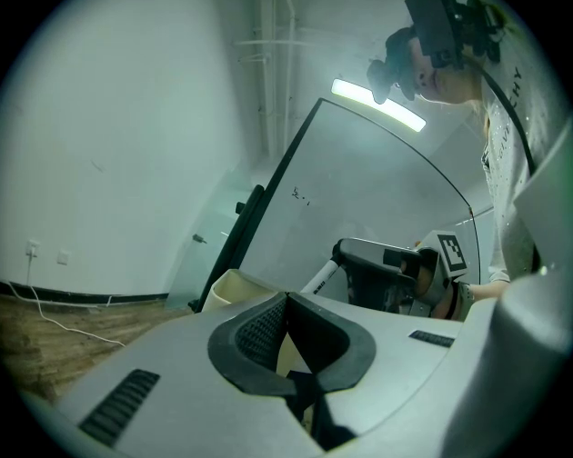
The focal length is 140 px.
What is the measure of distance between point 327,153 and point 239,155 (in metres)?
2.279

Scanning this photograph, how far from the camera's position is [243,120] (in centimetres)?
178.9

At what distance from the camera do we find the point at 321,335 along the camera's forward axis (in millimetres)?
69

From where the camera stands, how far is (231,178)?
2200 millimetres

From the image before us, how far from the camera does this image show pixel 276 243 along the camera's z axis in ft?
0.839

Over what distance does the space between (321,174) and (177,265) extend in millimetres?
2264

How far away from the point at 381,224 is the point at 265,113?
104.39 inches

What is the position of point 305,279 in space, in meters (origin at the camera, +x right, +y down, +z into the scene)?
(0.034, 0.093, 0.244)

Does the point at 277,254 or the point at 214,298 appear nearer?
the point at 214,298

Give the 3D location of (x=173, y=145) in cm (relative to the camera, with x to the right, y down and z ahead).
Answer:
(-111.6, -82.1, 99.3)

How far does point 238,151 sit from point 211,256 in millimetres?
1935

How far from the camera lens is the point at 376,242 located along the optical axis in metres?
0.290

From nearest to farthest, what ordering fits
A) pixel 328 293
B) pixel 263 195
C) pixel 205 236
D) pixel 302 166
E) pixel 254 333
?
pixel 254 333, pixel 328 293, pixel 263 195, pixel 302 166, pixel 205 236

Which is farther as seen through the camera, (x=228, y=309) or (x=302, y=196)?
(x=302, y=196)

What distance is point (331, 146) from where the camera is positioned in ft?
1.190

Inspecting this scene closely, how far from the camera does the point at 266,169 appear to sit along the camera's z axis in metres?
2.861

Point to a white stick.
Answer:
(321,279)

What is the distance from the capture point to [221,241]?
244.0cm
